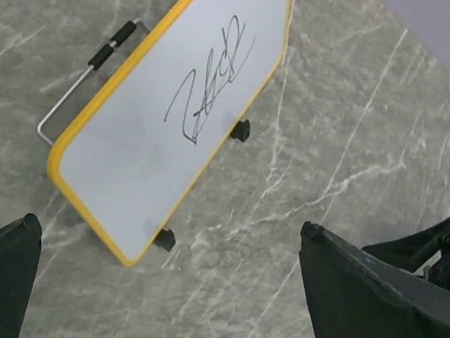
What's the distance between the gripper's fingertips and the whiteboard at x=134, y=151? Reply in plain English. The Euclidean distance from the gripper fingertips to the whiteboard at x=134, y=151 is 0.193 m.
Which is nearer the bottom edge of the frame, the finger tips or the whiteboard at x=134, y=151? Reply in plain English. The finger tips are nearer the bottom of the frame than the whiteboard at x=134, y=151.
